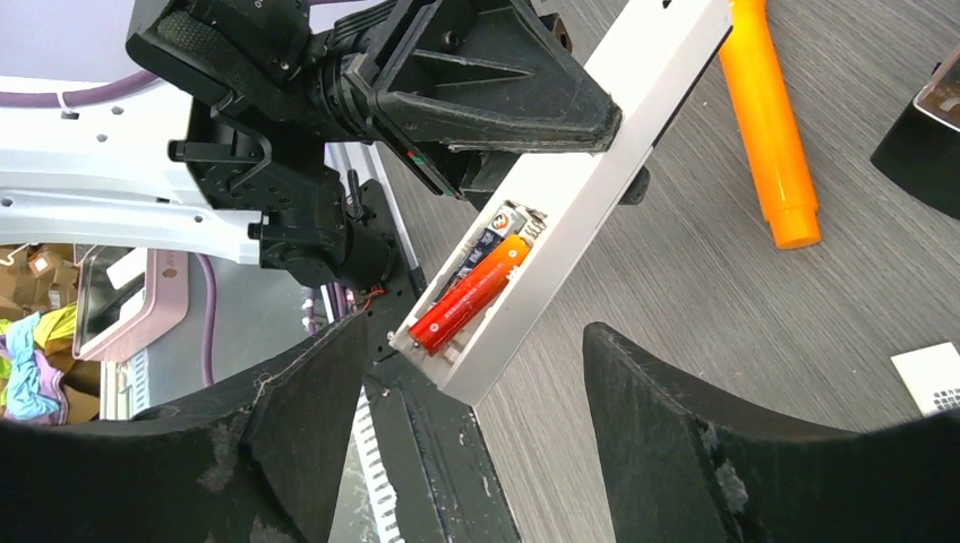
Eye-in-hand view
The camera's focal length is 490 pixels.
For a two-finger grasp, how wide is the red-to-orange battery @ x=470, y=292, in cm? About 1.0 cm.
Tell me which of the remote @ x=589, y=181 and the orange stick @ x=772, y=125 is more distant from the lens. I'd go with the orange stick.
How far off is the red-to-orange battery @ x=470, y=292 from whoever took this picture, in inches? Somewhere near 5.4 in.
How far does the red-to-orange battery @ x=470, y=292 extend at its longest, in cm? Looks like 4.2 cm.
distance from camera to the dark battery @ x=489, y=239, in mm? It's roughly 151 mm from the lens.
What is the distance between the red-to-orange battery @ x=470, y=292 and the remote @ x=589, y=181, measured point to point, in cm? Looks like 4.7 cm.
